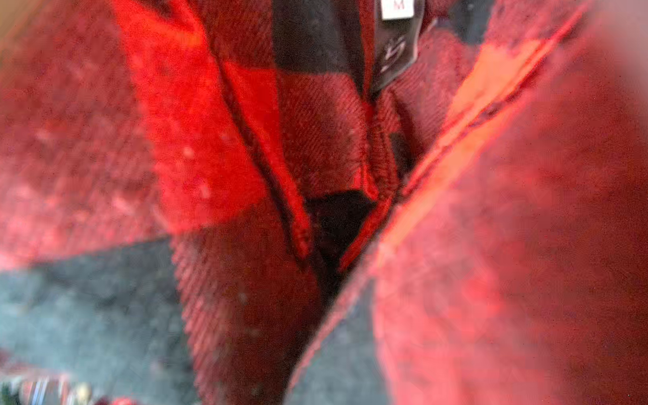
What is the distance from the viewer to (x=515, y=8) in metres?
0.061

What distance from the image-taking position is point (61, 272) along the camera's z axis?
47 millimetres

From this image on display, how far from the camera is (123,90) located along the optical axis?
49mm

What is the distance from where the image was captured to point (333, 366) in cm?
6.3

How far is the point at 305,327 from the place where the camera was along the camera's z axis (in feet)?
0.296

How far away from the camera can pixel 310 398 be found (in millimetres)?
64

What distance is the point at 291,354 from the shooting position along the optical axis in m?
0.085

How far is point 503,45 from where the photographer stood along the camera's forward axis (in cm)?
5.9

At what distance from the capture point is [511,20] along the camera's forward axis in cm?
6.1
